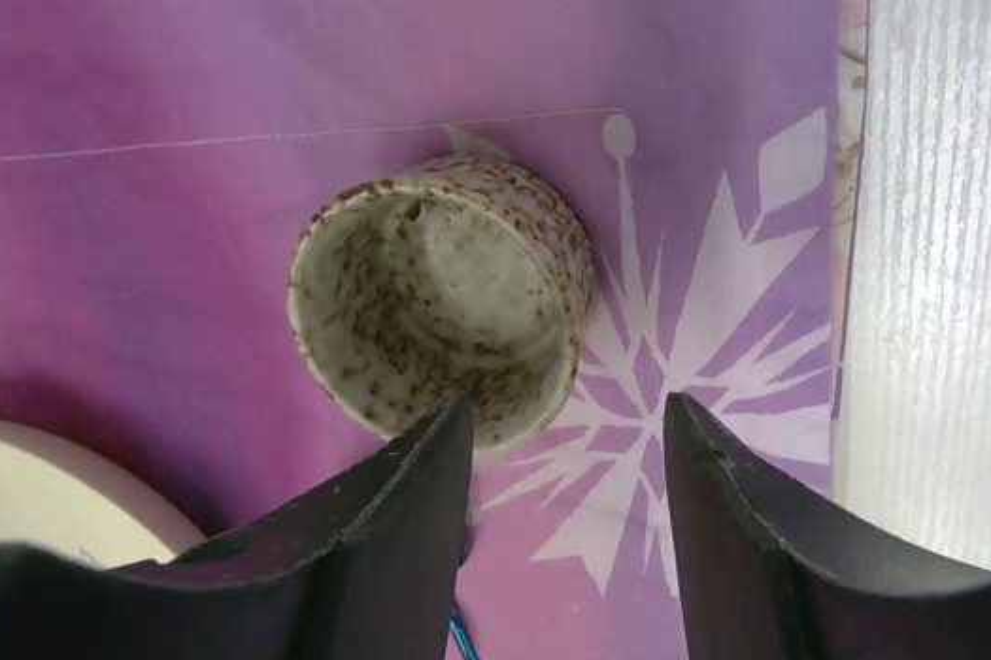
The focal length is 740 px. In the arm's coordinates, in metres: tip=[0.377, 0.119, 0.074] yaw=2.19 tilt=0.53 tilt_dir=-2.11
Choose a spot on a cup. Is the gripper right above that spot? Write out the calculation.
Cup: at (440, 281)
Going straight down, the gripper lands at: (587, 363)
Gap right in the picture ≈ -0.048 m
Gap up in the picture ≈ 0.003 m
Picture right, in the arm's axes = (cos(yaw), sin(yaw)) = (cos(2.19), sin(2.19)) = (-0.580, 0.814)
Picture up, in the arm's axes = (-sin(yaw), cos(yaw)) = (-0.814, -0.580)
Move = gap right × picture right + gap up × picture up = -0.048 × (-0.580, 0.814) + 0.003 × (-0.814, -0.580) = (0.025, -0.041) m
Target = tip + move = (0.377, 0.119) + (0.025, -0.041) = (0.402, 0.078) m
Length of the move = √(0.025² + (-0.041)²) = 0.048 m
Lined up (within 0.02 m)? 0.048 ≥ 0.02, so no
